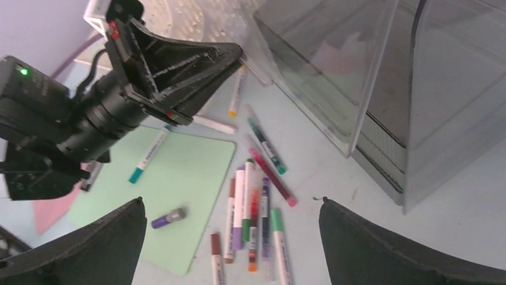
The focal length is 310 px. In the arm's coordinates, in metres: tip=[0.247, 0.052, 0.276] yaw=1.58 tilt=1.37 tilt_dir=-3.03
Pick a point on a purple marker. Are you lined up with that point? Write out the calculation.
Purple marker: pixel (176, 215)
Going straight down, the gripper lands at: (331, 272)
Gap right in the image ≈ -0.219 m
Gap up in the image ≈ 0.094 m
Image right, in the arm's axes = (cos(yaw), sin(yaw)) = (cos(1.58), sin(1.58)) = (-0.009, 1.000)
Image up, in the arm's axes = (-sin(yaw), cos(yaw)) = (-1.000, -0.009)
Move = gap right × image right + gap up × image up = -0.219 × (-0.009, 1.000) + 0.094 × (-1.000, -0.009) = (-0.092, -0.220) m
New position = tip + move = (0.247, 0.052) + (-0.092, -0.220) = (0.155, -0.168) m
Distance to move = √((-0.092)² + (-0.220)²) = 0.238 m
Lined up (within 0.02 m)? 0.238 ≥ 0.02, so no
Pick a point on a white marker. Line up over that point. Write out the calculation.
White marker: pixel (276, 213)
Going straight down, the gripper lands at: (331, 272)
Gap right in the image ≈ -0.061 m
Gap up in the image ≈ 0.078 m
Image right, in the arm's axes = (cos(yaw), sin(yaw)) = (cos(1.58), sin(1.58)) = (-0.009, 1.000)
Image up, in the arm's axes = (-sin(yaw), cos(yaw)) = (-1.000, -0.009)
Move = gap right × image right + gap up × image up = -0.061 × (-0.009, 1.000) + 0.078 × (-1.000, -0.009) = (-0.077, -0.062) m
New position = tip + move = (0.247, 0.052) + (-0.077, -0.062) = (0.170, -0.010) m
Distance to move = √((-0.077)² + (-0.062)²) = 0.099 m
Lined up already (within 0.02 m)? 0.099 ≥ 0.02, so no
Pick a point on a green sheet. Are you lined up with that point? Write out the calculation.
Green sheet: pixel (182, 177)
Going straight down, the gripper lands at: (331, 272)
Gap right in the image ≈ -0.222 m
Gap up in the image ≈ 0.162 m
Image right, in the arm's axes = (cos(yaw), sin(yaw)) = (cos(1.58), sin(1.58)) = (-0.009, 1.000)
Image up, in the arm's axes = (-sin(yaw), cos(yaw)) = (-1.000, -0.009)
Move = gap right × image right + gap up × image up = -0.222 × (-0.009, 1.000) + 0.162 × (-1.000, -0.009) = (-0.160, -0.223) m
New position = tip + move = (0.247, 0.052) + (-0.160, -0.223) = (0.087, -0.171) m
Distance to move = √((-0.160)² + (-0.223)²) = 0.274 m
Lined up (within 0.02 m)? 0.274 ≥ 0.02, so no
